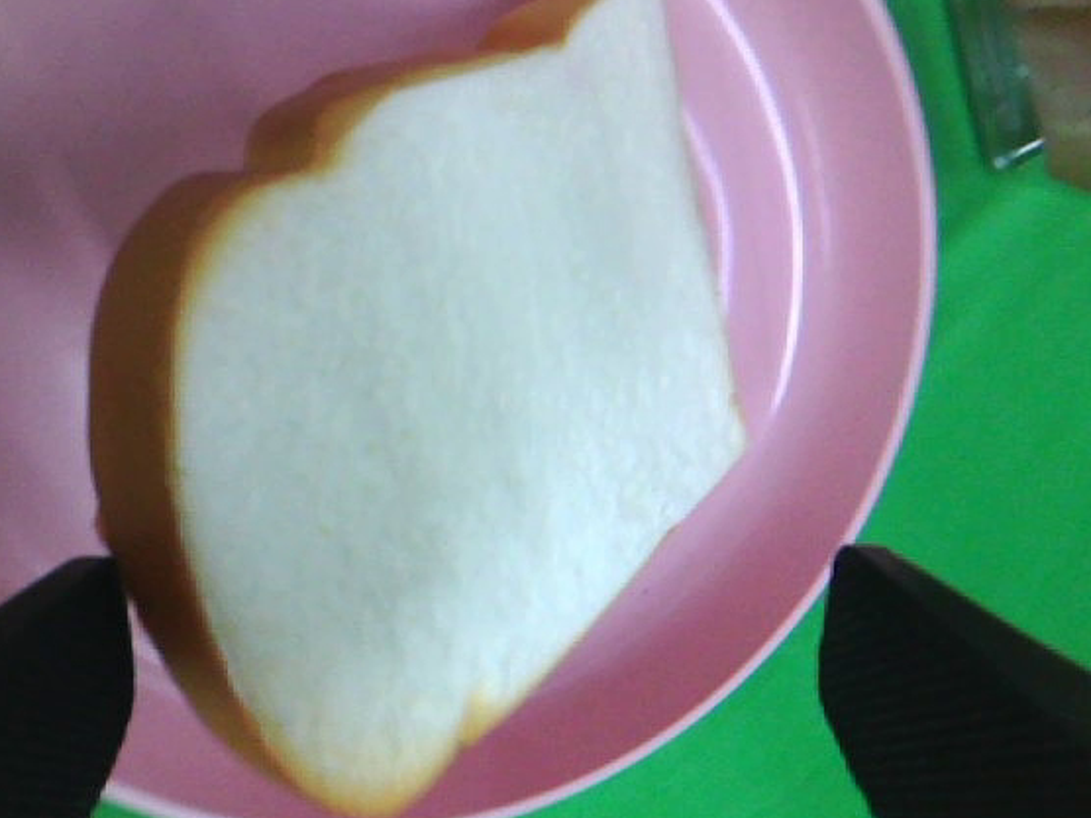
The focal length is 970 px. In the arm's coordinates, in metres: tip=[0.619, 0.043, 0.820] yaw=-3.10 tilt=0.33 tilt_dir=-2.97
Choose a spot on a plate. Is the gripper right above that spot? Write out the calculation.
Plate: pixel (40, 83)
Spot straight below the gripper: (345, 413)
Offset right in the image ≈ -0.048 m
Offset up in the image ≈ 0.061 m
Image right, in the arm's axes = (cos(yaw), sin(yaw)) = (cos(-3.10), sin(-3.10)) = (-0.999, -0.042)
Image up, in the arm's axes = (-sin(yaw), cos(yaw)) = (0.042, -0.999)
Move = offset right · image right + offset up · image up = -0.048 · (-0.999, -0.042) + 0.061 · (0.042, -0.999) = (0.051, -0.059) m
Goal = tip + move = (0.619, 0.043) + (0.051, -0.059) = (0.670, -0.016) m
Length of the move = √(0.051² + (-0.059)²) = 0.078 m
Lined up (within 0.02 m)? 0.078 ≥ 0.02, so no
